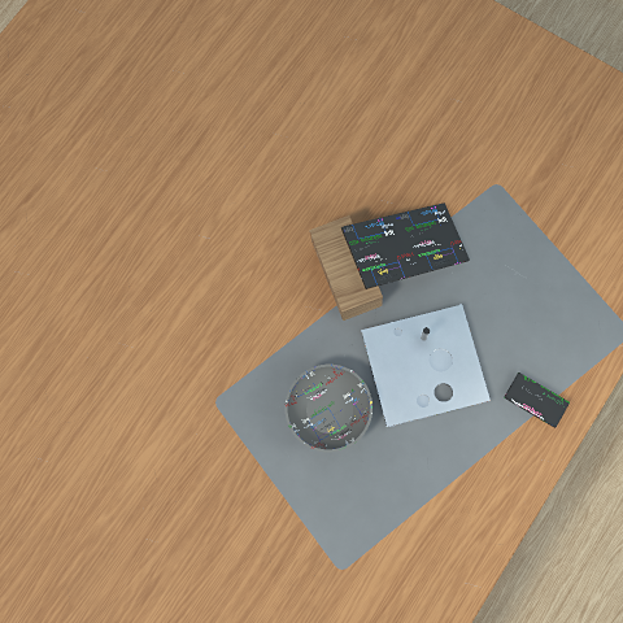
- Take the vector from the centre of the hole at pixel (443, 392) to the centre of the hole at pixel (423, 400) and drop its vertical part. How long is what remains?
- Around 1.3 in.
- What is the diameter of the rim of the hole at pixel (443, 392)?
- Around 1.1 in.
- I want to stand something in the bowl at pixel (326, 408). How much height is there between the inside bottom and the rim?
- Around 1.4 in.
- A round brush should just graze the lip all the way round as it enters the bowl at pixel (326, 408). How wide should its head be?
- Around 4.7 in.
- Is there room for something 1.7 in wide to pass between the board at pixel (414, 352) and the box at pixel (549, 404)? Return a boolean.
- False
